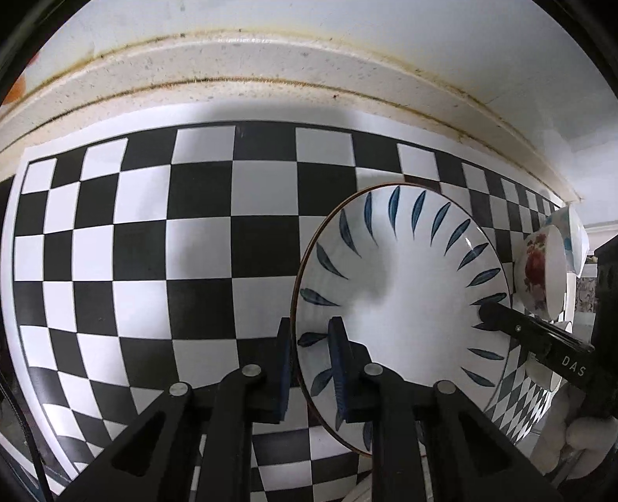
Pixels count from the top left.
What is the distance between the spot at pixel x=424, y=165 and the spot at pixel x=493, y=233, measured point to point? Report lengths in meters. 0.119 meters
Looking at this photo, what's the depth of the spot at pixel x=150, y=119? Report lengths in meters. 0.141 meters
Camera-wise, the spot at pixel x=154, y=276 or the spot at pixel x=424, y=165, which is closer? The spot at pixel x=154, y=276
Assess if the spot at pixel x=502, y=246 is at a larger distance from the camera than the spot at pixel x=146, y=335. (Y/N) Y
What distance is there between the spot at pixel x=154, y=276 and the spot at pixel x=502, y=246? Report lengths in meters. 0.340 meters
How far does the camera sit from the spot at pixel x=493, y=233? Report lengths in meters. 0.213 meters
How far off is the spot at pixel x=419, y=167 from whoever took this picture? Report lengths in meters. 0.193 meters
What is the true 3D distance from the spot at pixel x=150, y=119 to the spot at pixel x=419, y=167? Report lengths in meters. 0.236 meters
